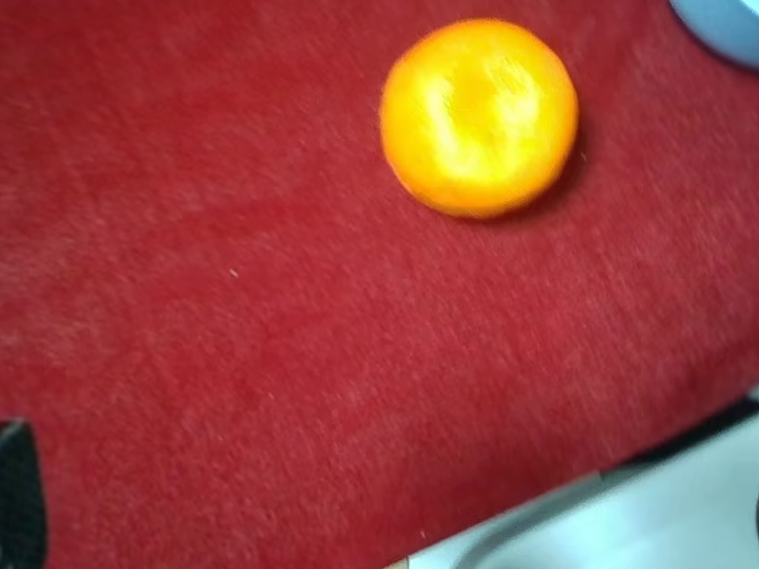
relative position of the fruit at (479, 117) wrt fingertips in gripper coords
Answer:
Right 3.5 centimetres, up 0.2 centimetres, forward 20.1 centimetres.
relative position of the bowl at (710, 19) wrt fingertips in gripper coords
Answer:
Right 13.2 centimetres, up 2.7 centimetres, forward 25.6 centimetres.
